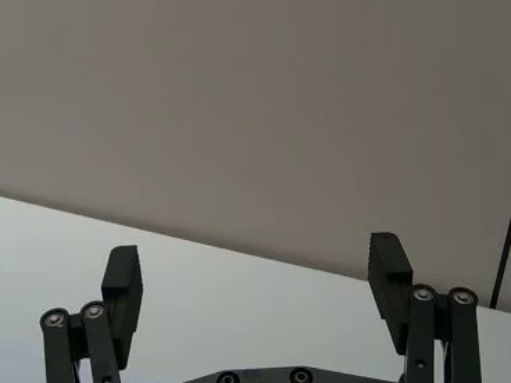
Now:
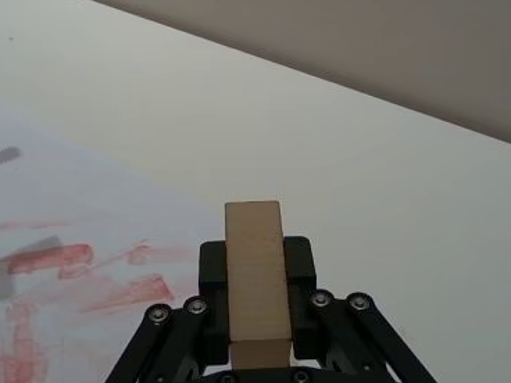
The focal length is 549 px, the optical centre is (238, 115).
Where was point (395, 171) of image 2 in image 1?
[243, 308]
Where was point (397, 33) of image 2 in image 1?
[233, 199]
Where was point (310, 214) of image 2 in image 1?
[178, 354]
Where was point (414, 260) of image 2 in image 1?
hidden
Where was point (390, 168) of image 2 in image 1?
[239, 306]
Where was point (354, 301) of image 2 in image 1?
on the gripper
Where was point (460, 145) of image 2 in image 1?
[291, 279]
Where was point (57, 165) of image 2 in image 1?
out of view
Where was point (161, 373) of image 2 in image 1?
on the gripper
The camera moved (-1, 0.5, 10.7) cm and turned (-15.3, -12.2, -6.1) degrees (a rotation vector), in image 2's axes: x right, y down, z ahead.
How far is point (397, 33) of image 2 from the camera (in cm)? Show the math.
Same point in image 1: (233, 199)
Lens distortion: small
Without the rotation = (233, 199) rotated by (15.3, 12.2, 6.1) degrees = (350, 57)
Shift in x = 350 − 397 = -47 px
Pixels from centre = 350 − 238 = 112 px
Depth = (focal length × move right − pixels from centre × move ahead) ÷ shift = (549 × (-1) − 112 × 10.7) ÷ (-47) = (-549 − 1198.4) ÷ (-47) = -1747.4 ÷ (-47) = 37.2 cm
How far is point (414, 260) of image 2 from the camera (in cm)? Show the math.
Same point in image 1: hidden, so can't triangulate
Depth by eye ≈ 29.0 cm
